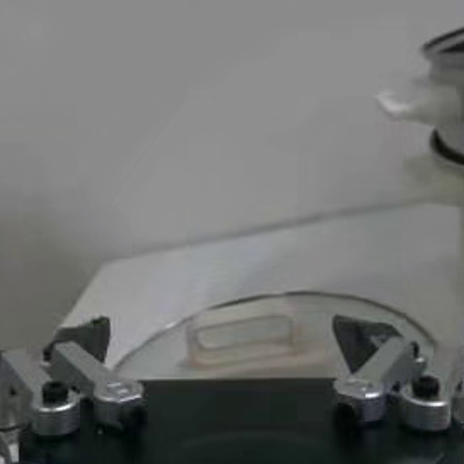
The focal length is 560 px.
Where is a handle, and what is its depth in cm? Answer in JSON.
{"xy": [240, 332], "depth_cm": 44.4}
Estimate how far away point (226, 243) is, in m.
0.744
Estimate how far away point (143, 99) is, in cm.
74.0
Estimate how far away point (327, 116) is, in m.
0.709
